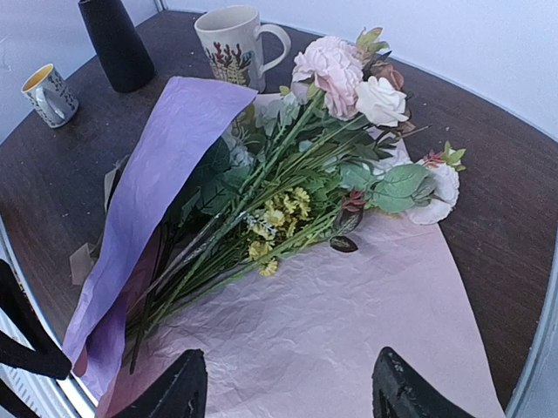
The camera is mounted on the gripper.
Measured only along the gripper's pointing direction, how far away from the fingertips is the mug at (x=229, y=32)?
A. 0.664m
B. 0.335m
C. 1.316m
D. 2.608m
B.
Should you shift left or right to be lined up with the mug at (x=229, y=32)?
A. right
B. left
B.
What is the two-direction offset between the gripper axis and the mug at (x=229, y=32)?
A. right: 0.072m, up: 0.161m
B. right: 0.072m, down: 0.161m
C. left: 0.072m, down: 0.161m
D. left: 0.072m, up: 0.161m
D.
